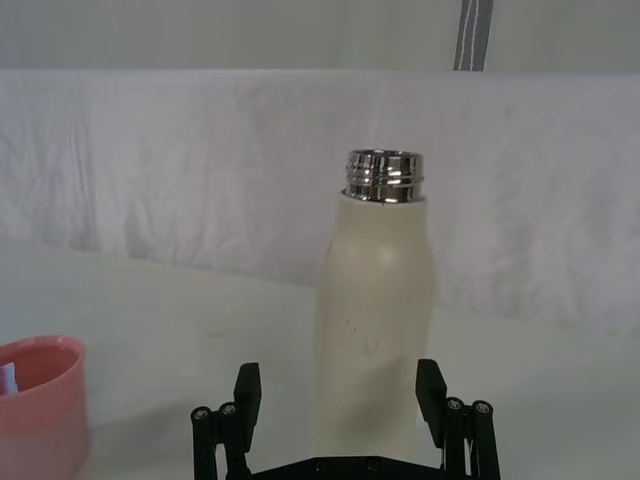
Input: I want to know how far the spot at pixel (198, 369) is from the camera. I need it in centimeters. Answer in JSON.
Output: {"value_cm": 38.8}
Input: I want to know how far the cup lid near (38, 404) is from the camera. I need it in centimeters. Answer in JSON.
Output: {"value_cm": 23.6}
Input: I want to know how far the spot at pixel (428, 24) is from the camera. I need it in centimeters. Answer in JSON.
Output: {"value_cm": 70.6}
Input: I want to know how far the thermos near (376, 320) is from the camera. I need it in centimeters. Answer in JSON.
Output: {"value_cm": 19.4}
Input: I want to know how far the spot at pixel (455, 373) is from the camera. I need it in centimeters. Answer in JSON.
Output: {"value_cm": 39.7}
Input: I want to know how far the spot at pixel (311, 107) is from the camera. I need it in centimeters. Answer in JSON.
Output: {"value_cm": 56.9}
